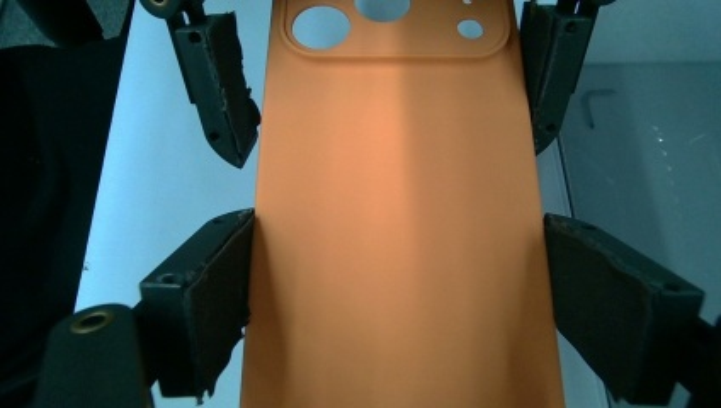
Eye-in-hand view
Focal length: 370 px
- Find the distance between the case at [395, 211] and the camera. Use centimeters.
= 8.3
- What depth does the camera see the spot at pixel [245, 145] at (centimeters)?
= 12.1
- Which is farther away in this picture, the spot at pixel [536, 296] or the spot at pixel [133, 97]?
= spot at pixel [133, 97]
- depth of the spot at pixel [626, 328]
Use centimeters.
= 6.1
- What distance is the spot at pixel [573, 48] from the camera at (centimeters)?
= 8.5
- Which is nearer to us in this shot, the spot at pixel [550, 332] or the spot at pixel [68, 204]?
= spot at pixel [550, 332]
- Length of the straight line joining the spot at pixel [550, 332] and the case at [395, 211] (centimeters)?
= 4.1
